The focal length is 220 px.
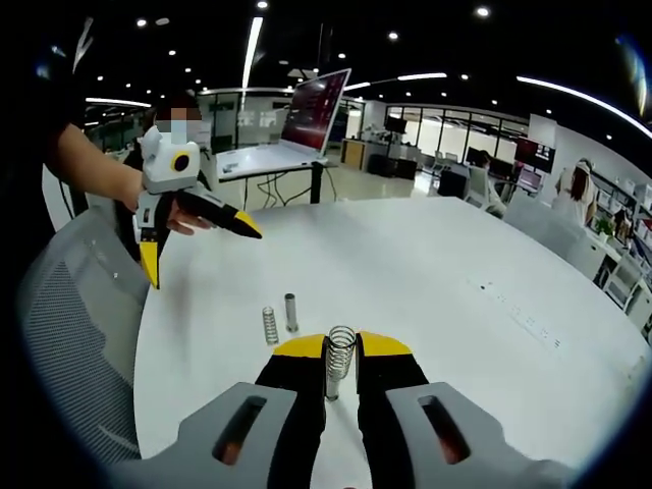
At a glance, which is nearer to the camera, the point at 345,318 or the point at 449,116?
the point at 345,318

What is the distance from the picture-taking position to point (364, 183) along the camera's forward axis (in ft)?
14.029

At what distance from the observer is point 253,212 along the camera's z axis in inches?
22.43

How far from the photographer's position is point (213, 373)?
17.7 cm

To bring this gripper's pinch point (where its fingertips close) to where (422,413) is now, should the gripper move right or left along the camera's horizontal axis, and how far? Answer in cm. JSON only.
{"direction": "right", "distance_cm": 2.1}

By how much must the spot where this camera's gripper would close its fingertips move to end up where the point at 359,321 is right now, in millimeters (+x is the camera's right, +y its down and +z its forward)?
(29, 48, 153)

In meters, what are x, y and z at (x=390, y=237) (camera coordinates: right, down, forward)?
(0.133, -0.006, 0.505)

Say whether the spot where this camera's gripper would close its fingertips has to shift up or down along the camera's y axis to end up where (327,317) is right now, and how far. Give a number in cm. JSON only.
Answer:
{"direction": "down", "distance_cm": 4.2}

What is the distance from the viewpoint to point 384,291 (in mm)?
334

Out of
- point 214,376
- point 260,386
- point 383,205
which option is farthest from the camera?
point 383,205

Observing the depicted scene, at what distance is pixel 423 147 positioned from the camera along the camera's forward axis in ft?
18.477

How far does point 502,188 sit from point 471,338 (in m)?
5.055

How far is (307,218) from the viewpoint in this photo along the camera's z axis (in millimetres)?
558

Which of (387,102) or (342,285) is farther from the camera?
(387,102)

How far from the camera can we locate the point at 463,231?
23.36 inches

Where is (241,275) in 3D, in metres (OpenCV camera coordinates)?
(-0.155, 0.059, 0.334)

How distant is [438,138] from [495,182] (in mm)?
2473

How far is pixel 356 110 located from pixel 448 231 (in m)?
6.269

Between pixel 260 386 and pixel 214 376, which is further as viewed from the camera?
pixel 214 376

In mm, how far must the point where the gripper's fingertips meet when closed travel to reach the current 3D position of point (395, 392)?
73

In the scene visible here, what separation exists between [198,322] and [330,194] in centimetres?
334.5

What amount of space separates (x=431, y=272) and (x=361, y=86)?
6.396 metres

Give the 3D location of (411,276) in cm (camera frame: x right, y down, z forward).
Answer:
(13.9, 6.6, 37.6)

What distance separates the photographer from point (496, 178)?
11.875 ft

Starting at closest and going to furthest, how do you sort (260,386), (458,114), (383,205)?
(260,386) < (383,205) < (458,114)

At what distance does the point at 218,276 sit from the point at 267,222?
226mm

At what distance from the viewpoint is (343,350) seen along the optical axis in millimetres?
114
